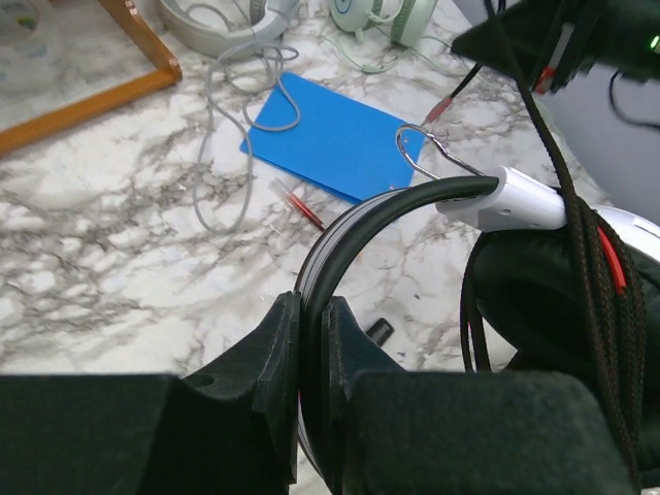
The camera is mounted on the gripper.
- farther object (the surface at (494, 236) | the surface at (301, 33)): The surface at (301, 33).
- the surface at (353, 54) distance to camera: 65.0 centimetres.
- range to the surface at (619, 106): 67.3 centimetres.
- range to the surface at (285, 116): 55.6 centimetres.
